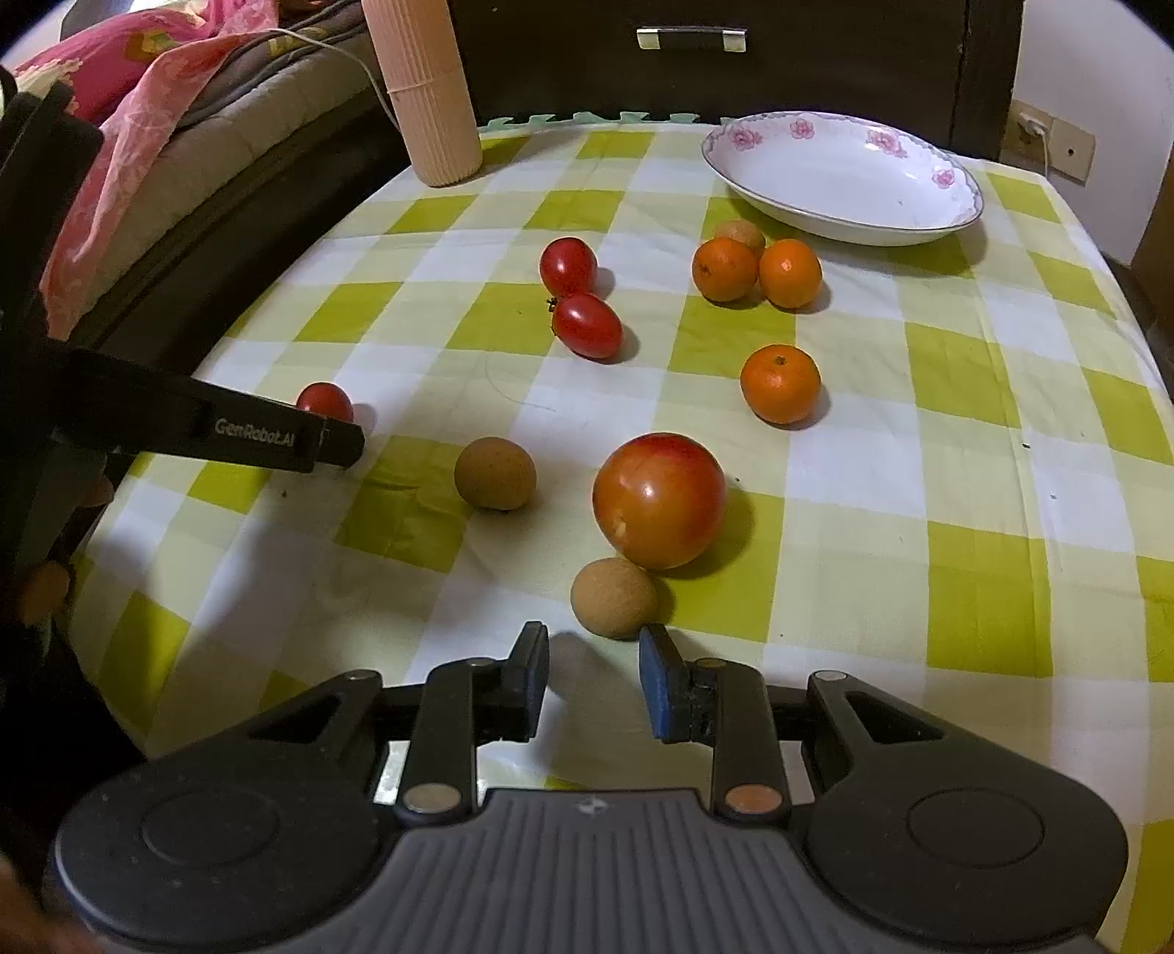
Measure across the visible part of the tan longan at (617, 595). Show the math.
Physical size ≈ 2.6 cm
Edge pixels: (579, 623), (648, 574)
Size in pixels = √((648 − 579)² + (623 − 574)²) = 85 px
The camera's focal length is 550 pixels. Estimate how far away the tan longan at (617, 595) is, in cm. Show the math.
Depth = focal length × physical size ÷ size in pixels = 550 × 2.6 ÷ 85 = 16.8 cm
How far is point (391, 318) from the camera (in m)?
0.28
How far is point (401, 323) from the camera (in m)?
0.28
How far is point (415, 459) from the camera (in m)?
0.23
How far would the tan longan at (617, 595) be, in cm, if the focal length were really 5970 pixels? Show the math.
Depth = focal length × physical size ÷ size in pixels = 5970 × 2.6 ÷ 85 = 182.6 cm
